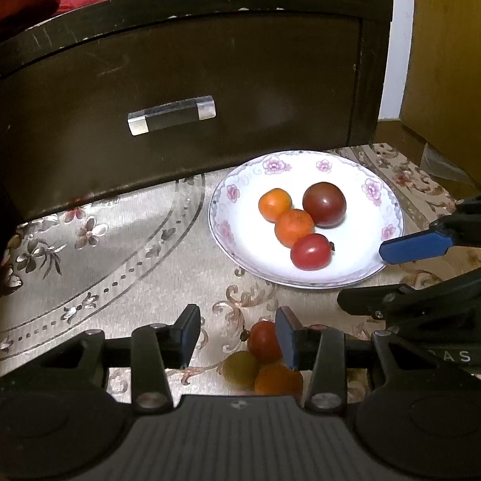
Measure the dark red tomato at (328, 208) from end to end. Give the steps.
Real size ≈ 4.4 cm
Edges: (311, 185), (340, 224)
Size in the image = sqrt((340 - 311)^2 + (224 - 185)^2) = 49 px
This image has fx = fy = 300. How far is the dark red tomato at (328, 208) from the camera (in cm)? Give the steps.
Depth = focal length * real size / size in the image = 300 * 4.4 / 49 = 26.9 cm
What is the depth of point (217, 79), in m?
0.271
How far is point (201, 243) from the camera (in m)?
0.284
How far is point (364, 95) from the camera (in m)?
0.318
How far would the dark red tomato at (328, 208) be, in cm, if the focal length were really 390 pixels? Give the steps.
Depth = focal length * real size / size in the image = 390 * 4.4 / 49 = 35.0 cm
